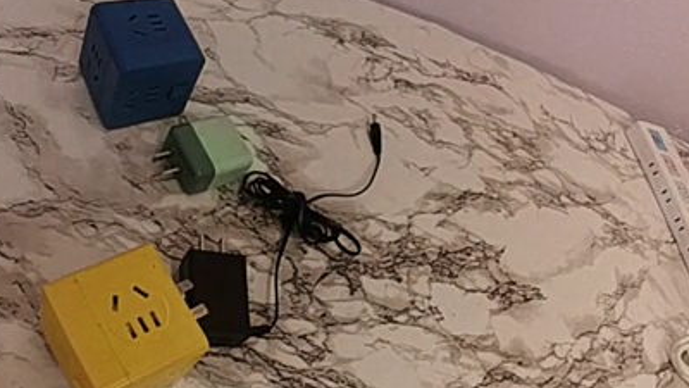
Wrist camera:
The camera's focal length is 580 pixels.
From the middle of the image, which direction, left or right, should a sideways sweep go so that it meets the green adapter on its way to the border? left
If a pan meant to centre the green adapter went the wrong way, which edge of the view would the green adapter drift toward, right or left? left
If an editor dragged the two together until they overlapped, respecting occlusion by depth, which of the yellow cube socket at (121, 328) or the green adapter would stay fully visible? the yellow cube socket
